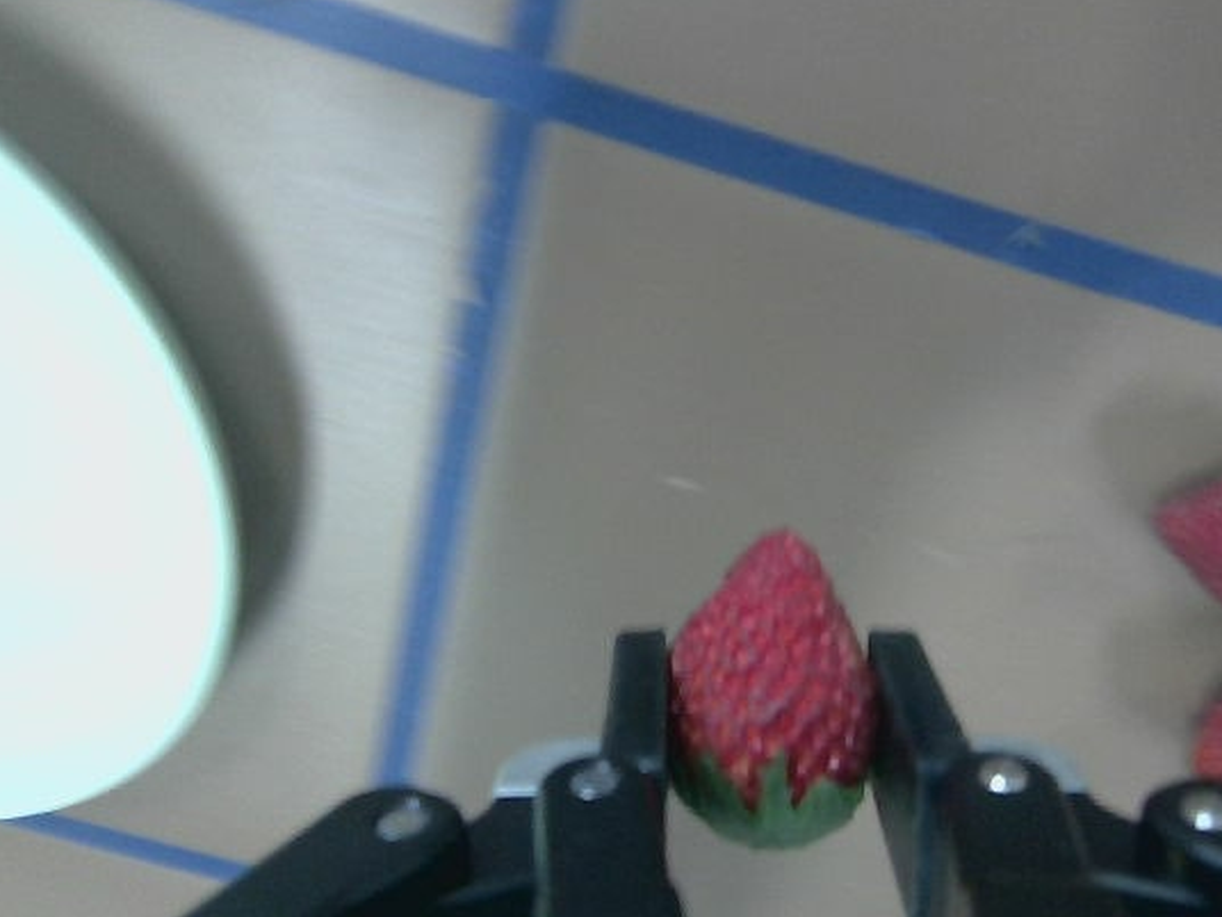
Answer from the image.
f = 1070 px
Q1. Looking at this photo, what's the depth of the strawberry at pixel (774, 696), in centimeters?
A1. Somewhere near 13.6 centimeters.

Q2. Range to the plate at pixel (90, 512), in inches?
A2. Its depth is about 10.1 inches.

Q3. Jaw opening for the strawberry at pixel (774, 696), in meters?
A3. About 0.027 meters, judging by the image.

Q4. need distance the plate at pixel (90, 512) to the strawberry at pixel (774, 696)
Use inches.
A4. I'd say 7.8 inches.

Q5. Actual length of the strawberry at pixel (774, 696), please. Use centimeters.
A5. Somewhere around 4.5 centimeters.

